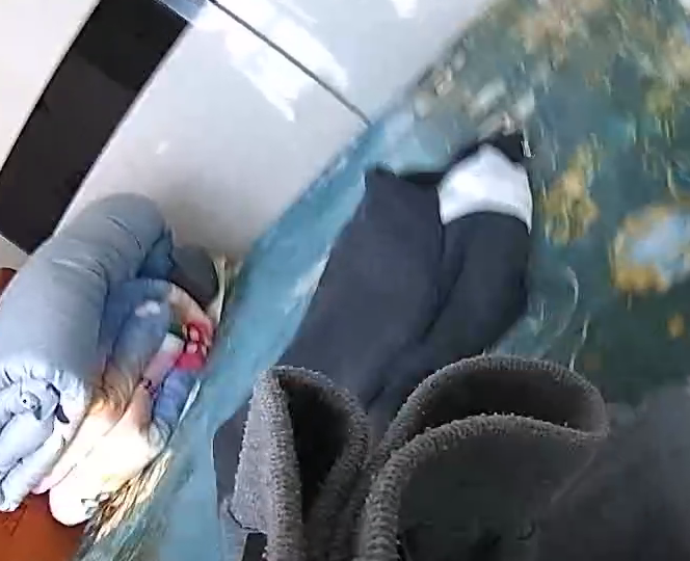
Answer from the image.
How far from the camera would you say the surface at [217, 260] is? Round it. 5ft from the camera.
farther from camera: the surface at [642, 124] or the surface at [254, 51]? I'd go with the surface at [254, 51].
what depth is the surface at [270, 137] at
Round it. About 6ft.
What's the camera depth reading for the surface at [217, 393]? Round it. About 3ft.
